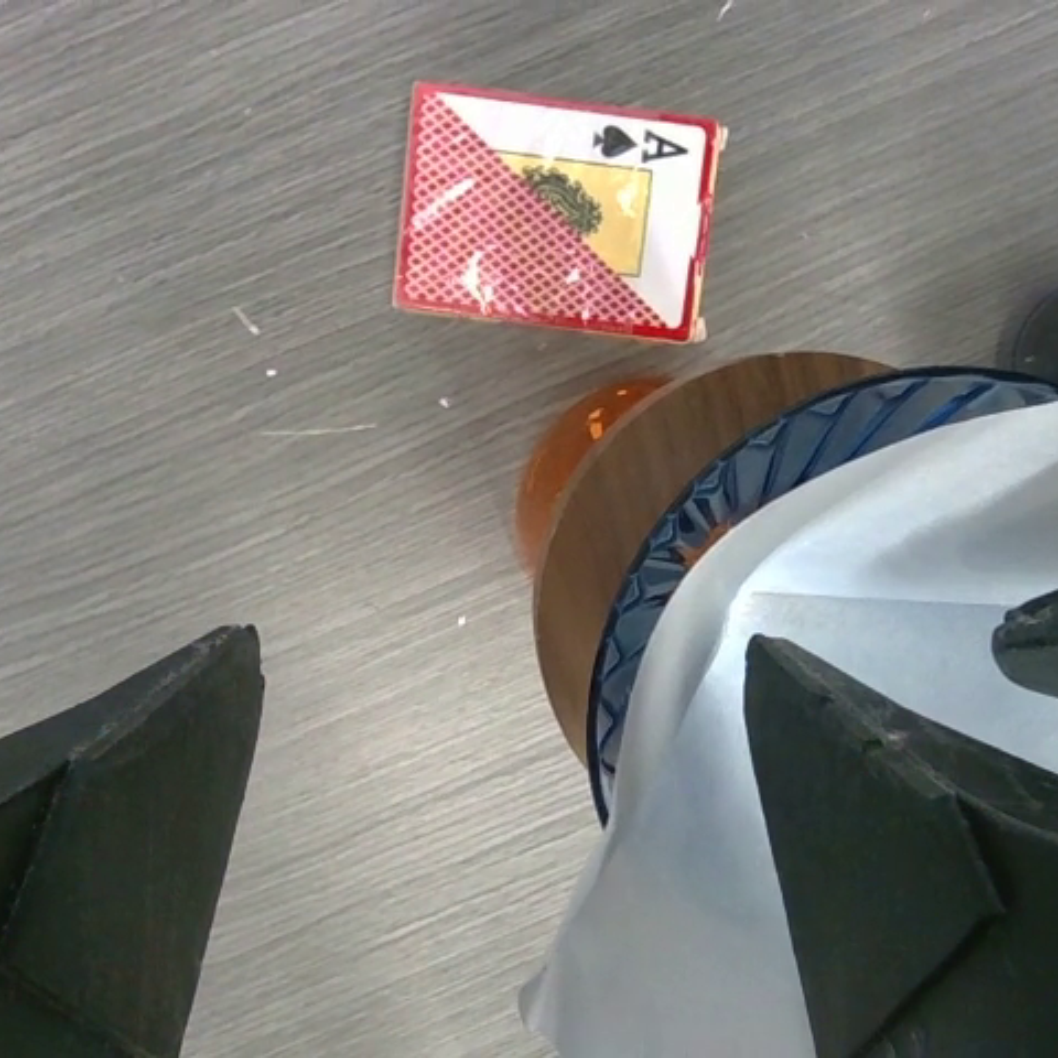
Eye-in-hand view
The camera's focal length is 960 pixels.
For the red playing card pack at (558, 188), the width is 6.4 cm.
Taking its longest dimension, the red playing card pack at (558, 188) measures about 9.1 cm.
